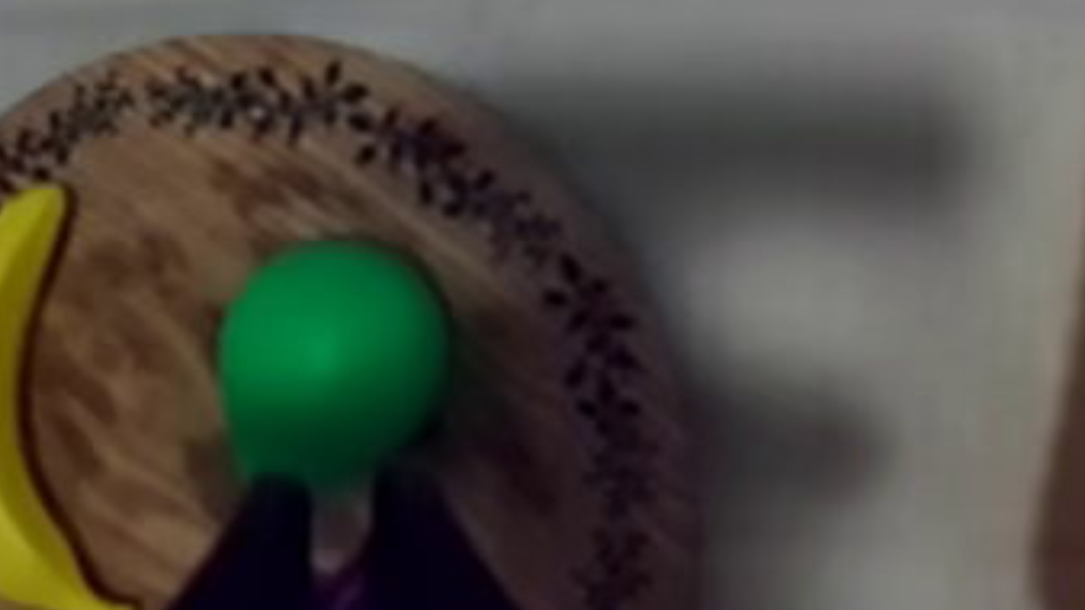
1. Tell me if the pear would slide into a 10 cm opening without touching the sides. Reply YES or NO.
YES
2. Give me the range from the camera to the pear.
about 33.0 cm
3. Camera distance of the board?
about 39.8 cm
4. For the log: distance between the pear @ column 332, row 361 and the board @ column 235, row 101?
about 10.8 cm
